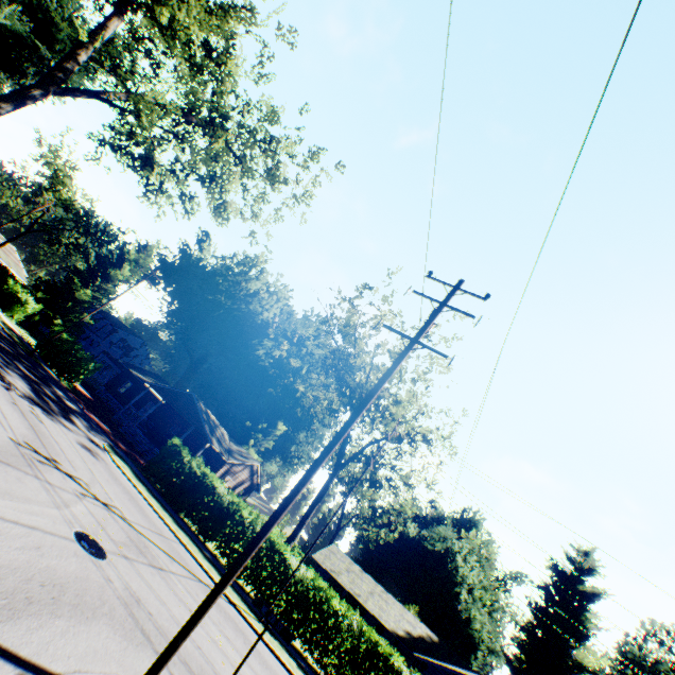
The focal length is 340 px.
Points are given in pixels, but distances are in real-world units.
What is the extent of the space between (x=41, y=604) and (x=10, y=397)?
12.0 meters

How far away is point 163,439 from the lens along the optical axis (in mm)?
36927

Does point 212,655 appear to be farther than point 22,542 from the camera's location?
Yes

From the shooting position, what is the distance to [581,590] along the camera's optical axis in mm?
37615

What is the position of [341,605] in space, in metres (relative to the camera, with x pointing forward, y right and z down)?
(17.86, 0.18, 14.09)

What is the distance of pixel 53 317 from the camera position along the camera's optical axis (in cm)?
4160

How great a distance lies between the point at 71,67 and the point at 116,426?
29.1 metres

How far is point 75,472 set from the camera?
42.3 feet

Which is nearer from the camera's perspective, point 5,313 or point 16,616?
point 16,616

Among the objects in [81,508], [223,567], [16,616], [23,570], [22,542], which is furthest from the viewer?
[223,567]

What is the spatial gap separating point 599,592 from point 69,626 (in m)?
51.1

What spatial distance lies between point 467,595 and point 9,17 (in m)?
85.7

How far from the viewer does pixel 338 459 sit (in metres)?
34.5

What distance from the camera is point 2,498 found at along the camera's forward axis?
25.4 feet

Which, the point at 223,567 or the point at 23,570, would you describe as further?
the point at 223,567

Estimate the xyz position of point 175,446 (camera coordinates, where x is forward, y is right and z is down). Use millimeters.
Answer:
(23603, -11266, 7559)

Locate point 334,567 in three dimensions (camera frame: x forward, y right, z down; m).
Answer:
(31.13, -0.26, 21.05)

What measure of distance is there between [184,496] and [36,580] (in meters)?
16.6

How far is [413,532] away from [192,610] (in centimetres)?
6192

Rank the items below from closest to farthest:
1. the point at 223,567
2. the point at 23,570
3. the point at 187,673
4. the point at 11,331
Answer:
the point at 23,570, the point at 187,673, the point at 223,567, the point at 11,331

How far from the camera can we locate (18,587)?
5.93 meters

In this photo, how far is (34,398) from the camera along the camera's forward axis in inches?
671

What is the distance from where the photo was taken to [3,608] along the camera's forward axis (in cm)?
534
